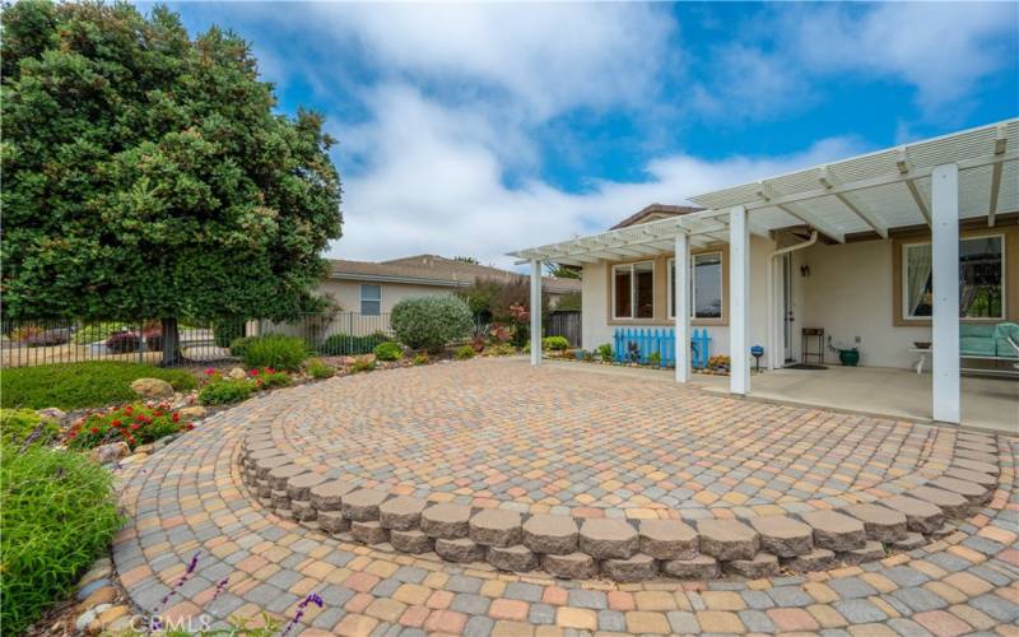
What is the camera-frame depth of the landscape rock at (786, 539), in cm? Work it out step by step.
Edge pixels: (754, 528), (812, 528)
Real size across the view: about 30.7 cm
Size in pixels = 812 - 754 = 58 px
Focal length: about 390 px
Depth = focal length * real size / size in pixels = 390 * 30.7 / 58 = 206.4 cm
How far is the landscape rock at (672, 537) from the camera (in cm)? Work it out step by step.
Edge pixels: (640, 540), (698, 540)
Real size across the view: about 30.9 cm
Size in pixels = 698 - 640 = 58 px
Depth = focal length * real size / size in pixels = 390 * 30.9 / 58 = 207.8 cm
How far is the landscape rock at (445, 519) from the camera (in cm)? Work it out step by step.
Edge pixels: (420, 521), (468, 521)
Real size across the view: about 28.1 cm
Size in pixels = 468 - 420 = 48 px
Depth = focal length * real size / size in pixels = 390 * 28.1 / 48 = 228.3 cm
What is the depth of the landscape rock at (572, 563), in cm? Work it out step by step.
Edge pixels: (541, 565), (596, 565)
Real size across the view: about 29.0 cm
Size in pixels = 596 - 541 = 55 px
Depth = focal length * real size / size in pixels = 390 * 29.0 / 55 = 205.6 cm
